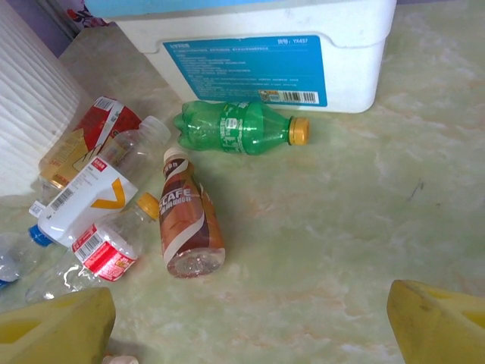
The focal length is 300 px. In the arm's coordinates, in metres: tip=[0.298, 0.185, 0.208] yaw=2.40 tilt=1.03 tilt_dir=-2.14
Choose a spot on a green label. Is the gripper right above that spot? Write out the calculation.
Green label: pixel (233, 115)
Spot straight below the gripper: (316, 343)
Error right in the image ≈ -0.052 m
Error up in the image ≈ 0.220 m
Image right, in the arm's axes = (cos(yaw), sin(yaw)) = (cos(2.40), sin(2.40)) = (-0.737, 0.675)
Image up, in the arm's axes = (-sin(yaw), cos(yaw)) = (-0.675, -0.737)
Move = error right × image right + error up × image up = -0.052 × (-0.737, 0.675) + 0.220 × (-0.675, -0.737) = (-0.110, -0.197) m
Target = tip + move = (0.298, 0.185) + (-0.110, -0.197) = (0.188, -0.012) m
Length of the move = √((-0.110)² + (-0.197)²) = 0.226 m
Lined up (within 0.02 m)? 0.226 ≥ 0.02, so no
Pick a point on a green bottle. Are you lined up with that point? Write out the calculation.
Green bottle: pixel (250, 128)
Spot straight below the gripper: (316, 343)
Error right in the image ≈ -0.035 m
Error up in the image ≈ 0.203 m
Image right, in the arm's axes = (cos(yaw), sin(yaw)) = (cos(2.40), sin(2.40)) = (-0.737, 0.675)
Image up, in the arm's axes = (-sin(yaw), cos(yaw)) = (-0.675, -0.737)
Move = error right × image right + error up × image up = -0.035 × (-0.737, 0.675) + 0.203 × (-0.675, -0.737) = (-0.111, -0.173) m
Target = tip + move = (0.298, 0.185) + (-0.111, -0.173) = (0.187, 0.012) m
Length of the move = √((-0.111)² + (-0.173)²) = 0.206 m
Lined up (within 0.02 m)? 0.206 ≥ 0.02, so no
